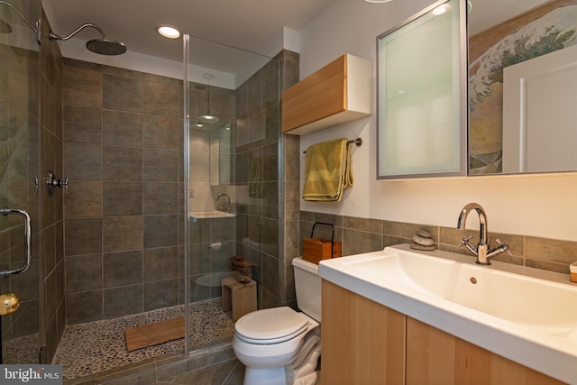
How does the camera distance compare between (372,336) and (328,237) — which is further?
(328,237)

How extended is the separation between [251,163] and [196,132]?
50cm

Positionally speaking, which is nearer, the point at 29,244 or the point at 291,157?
the point at 29,244

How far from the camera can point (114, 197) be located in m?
2.53

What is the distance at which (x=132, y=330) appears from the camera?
2309mm

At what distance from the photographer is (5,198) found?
42.4 inches

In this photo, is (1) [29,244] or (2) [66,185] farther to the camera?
(2) [66,185]

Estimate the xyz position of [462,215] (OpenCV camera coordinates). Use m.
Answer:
(0.65, 0.09, 1.01)

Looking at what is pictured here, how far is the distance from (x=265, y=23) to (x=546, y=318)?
2322 mm

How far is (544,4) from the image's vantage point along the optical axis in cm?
86

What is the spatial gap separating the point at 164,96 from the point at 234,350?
2.40 meters

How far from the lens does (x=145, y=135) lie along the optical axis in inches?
104

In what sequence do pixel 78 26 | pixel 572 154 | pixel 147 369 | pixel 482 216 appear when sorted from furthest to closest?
pixel 78 26 > pixel 147 369 > pixel 482 216 > pixel 572 154

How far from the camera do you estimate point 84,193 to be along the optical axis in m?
2.41

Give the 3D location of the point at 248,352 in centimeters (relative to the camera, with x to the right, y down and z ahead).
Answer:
(-21, 85, 145)

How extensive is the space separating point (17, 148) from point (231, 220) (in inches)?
52.0

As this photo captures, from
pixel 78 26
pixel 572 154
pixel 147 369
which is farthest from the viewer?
pixel 78 26

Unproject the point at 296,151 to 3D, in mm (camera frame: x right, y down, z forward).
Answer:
(62, -338, 2209)

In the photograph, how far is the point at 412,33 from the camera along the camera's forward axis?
1235 mm

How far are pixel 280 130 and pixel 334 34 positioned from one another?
2.49 ft

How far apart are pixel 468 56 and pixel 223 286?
2092 millimetres

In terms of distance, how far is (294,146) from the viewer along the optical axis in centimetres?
220

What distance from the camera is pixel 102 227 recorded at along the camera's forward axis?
97.9 inches
